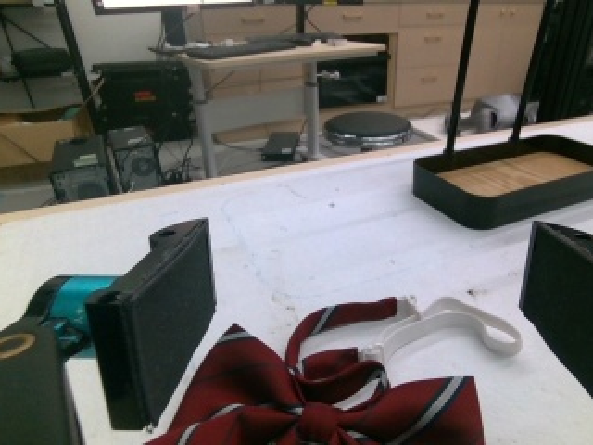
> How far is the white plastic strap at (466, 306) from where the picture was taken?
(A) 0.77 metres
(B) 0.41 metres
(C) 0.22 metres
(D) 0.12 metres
(C) 0.22 metres
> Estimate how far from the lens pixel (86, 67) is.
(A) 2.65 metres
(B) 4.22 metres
(A) 2.65 metres
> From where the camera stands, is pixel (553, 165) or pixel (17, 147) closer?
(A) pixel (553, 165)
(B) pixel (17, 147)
(A) pixel (553, 165)
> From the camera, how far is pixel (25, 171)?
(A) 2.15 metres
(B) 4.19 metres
(A) 2.15 metres
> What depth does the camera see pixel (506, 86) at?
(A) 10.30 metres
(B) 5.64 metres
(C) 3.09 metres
(C) 3.09 metres
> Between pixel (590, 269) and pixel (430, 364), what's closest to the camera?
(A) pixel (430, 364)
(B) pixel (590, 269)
(B) pixel (590, 269)
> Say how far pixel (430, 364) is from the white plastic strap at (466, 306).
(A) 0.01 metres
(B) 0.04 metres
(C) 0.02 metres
(B) 0.04 metres
